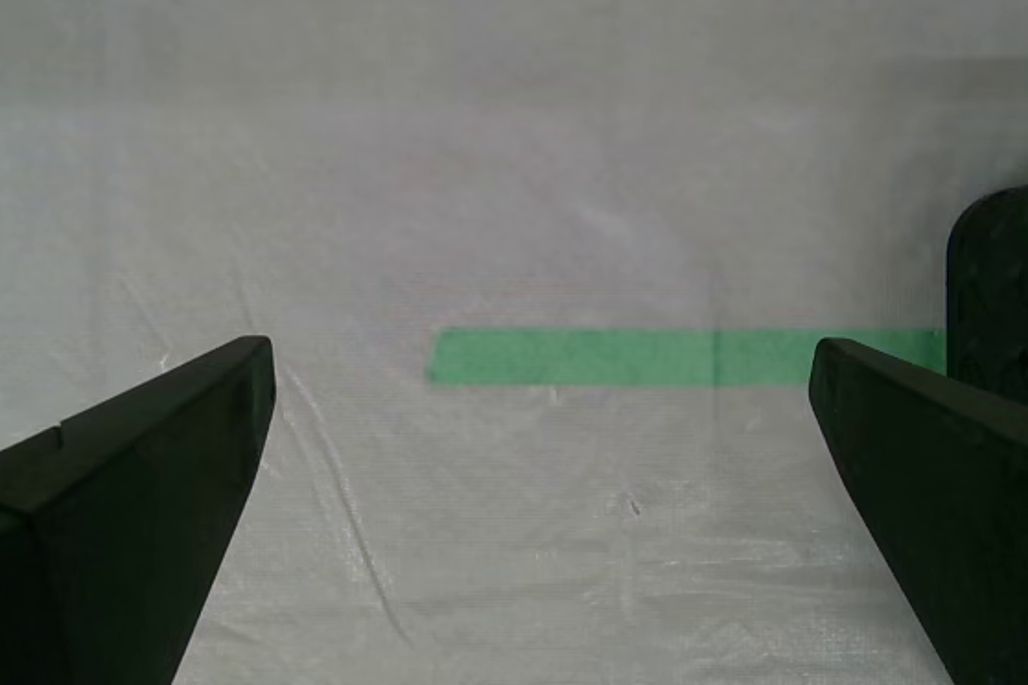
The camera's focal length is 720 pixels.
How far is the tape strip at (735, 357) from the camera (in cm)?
24.5
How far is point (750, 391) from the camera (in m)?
0.242
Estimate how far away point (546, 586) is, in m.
0.240
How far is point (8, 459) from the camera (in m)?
0.066
